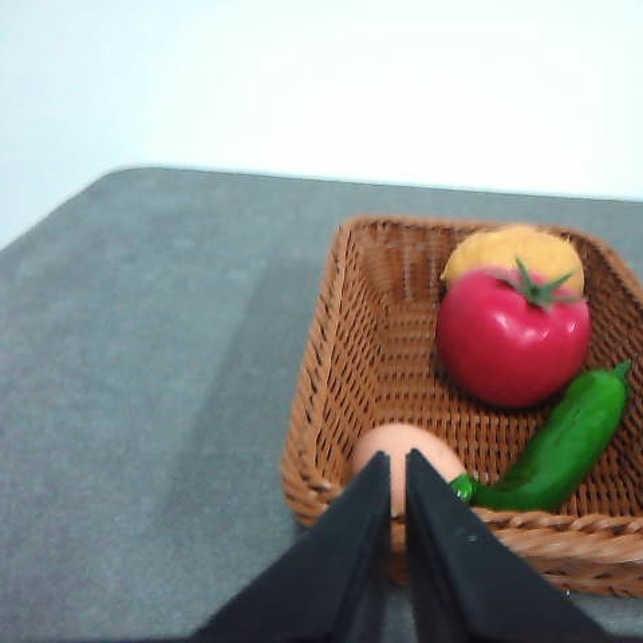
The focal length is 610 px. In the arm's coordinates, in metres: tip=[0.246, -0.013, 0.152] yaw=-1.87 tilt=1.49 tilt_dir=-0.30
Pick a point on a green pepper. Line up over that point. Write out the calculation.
Green pepper: at (563, 440)
Spot straight below the gripper: below the picture
Gap right in the picture: about 0.081 m
Gap up in the picture: about 0.135 m
Picture right, in the arm's axes = (cos(yaw), sin(yaw)) = (cos(-1.87), sin(-1.87)) = (-0.295, -0.956)
Picture up, in the arm's axes = (-sin(yaw), cos(yaw)) = (0.956, -0.295)
Move = gap right * picture right + gap up * picture up = 0.081 * (-0.295, -0.956) + 0.135 * (0.956, -0.295) = (0.105, -0.117) m
Target = tip + move = (0.246, -0.013) + (0.105, -0.117) = (0.351, -0.130) m
Distance to move = sqrt(0.105^2 + (-0.117)^2) = 0.157 m
Already lined up (within 0.02 m)? 0.157 >= 0.02, so no
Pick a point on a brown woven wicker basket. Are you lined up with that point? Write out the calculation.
Brown woven wicker basket: at (361, 336)
Spot straight below the gripper: below the picture
Gap right in the picture: about -0.019 m
Gap up in the picture: about 0.217 m
Picture right, in the arm's axes = (cos(yaw), sin(yaw)) = (cos(-1.87), sin(-1.87)) = (-0.295, -0.956)
Picture up, in the arm's axes = (-sin(yaw), cos(yaw)) = (0.956, -0.295)
Move = gap right * picture right + gap up * picture up = -0.019 * (-0.295, -0.956) + 0.217 * (0.956, -0.295) = (0.213, -0.046) m
Target = tip + move = (0.246, -0.013) + (0.213, -0.046) = (0.459, -0.059) m
Distance to move = sqrt(0.213^2 + (-0.046)^2) = 0.218 m
Lined up (within 0.02 m)? 0.218 >= 0.02, so no
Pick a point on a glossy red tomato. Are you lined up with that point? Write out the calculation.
Glossy red tomato: at (513, 339)
Spot straight below the gripper: below the picture
Gap right in the picture: about 0.061 m
Gap up in the picture: about 0.178 m
Picture right, in the arm's axes = (cos(yaw), sin(yaw)) = (cos(-1.87), sin(-1.87)) = (-0.295, -0.956)
Picture up, in the arm's axes = (-sin(yaw), cos(yaw)) = (0.956, -0.295)
Move = gap right * picture right + gap up * picture up = 0.061 * (-0.295, -0.956) + 0.178 * (0.956, -0.295) = (0.152, -0.111) m
Target = tip + move = (0.246, -0.013) + (0.152, -0.111) = (0.398, -0.124) m
Distance to move = sqrt(0.152^2 + (-0.111)^2) = 0.188 m
Lined up (within 0.02 m)? 0.188 >= 0.02, so no
